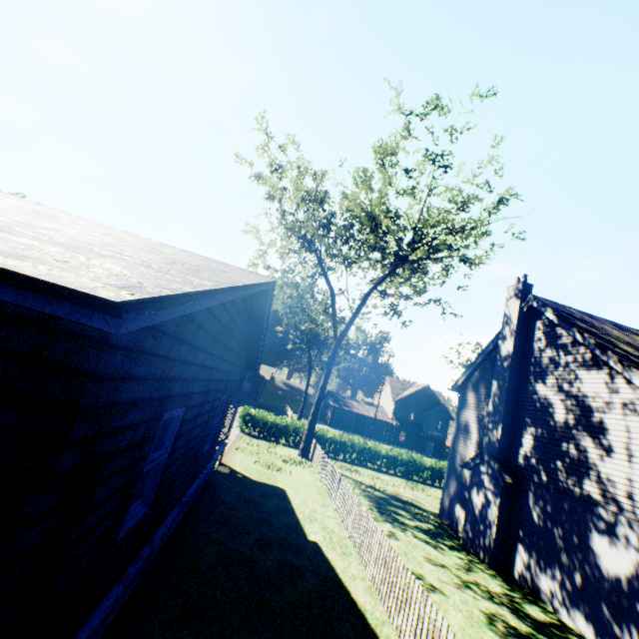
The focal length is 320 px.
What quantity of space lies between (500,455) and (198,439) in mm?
12546

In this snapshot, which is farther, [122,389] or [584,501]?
[584,501]

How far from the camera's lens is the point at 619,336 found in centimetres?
1272

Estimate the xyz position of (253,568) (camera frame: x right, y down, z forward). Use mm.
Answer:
(-1608, 6033, 7738)

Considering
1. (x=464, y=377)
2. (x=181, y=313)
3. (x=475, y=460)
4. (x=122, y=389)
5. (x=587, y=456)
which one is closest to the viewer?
(x=181, y=313)

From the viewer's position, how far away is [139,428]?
3574 mm

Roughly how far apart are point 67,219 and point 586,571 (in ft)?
52.0

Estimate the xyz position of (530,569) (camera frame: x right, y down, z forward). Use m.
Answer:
(7.41, 8.78, 11.21)

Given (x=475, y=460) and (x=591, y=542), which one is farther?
(x=475, y=460)

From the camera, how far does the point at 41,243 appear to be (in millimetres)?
2035

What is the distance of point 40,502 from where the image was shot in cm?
219

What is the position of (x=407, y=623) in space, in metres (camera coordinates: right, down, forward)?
(1.81, 6.22, 6.54)

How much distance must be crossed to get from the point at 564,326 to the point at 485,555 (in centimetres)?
945

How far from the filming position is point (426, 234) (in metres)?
21.5

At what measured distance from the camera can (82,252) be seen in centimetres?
221

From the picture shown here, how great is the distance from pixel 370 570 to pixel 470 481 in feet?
26.3

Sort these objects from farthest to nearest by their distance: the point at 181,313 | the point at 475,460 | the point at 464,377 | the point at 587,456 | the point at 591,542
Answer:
the point at 464,377, the point at 475,460, the point at 587,456, the point at 591,542, the point at 181,313

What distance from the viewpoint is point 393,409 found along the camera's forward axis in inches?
2126

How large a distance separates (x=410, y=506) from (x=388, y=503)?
5.28 feet

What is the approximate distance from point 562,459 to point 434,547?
230 inches

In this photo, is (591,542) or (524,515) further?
(524,515)

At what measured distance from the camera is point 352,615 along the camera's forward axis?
7.08 metres

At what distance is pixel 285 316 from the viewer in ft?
81.5
